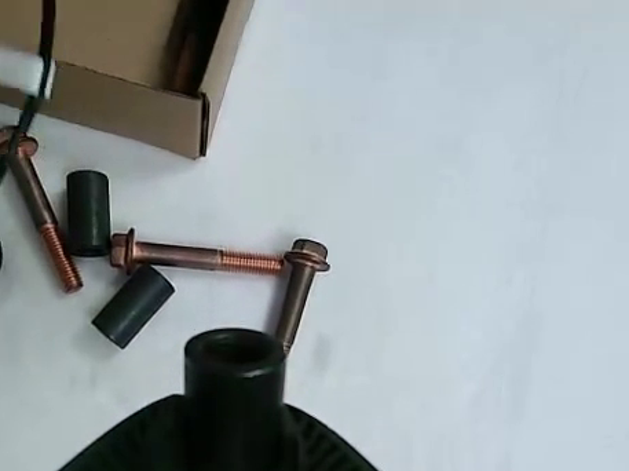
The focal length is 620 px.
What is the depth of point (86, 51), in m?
0.279
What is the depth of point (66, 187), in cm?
26.2
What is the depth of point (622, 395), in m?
0.271
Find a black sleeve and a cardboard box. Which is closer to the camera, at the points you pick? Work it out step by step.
Black sleeve: at (233, 420), depth ≈ 11.8 cm
Cardboard box: at (61, 73), depth ≈ 23.6 cm
Depths: 11.8 < 23.6
Answer: black sleeve
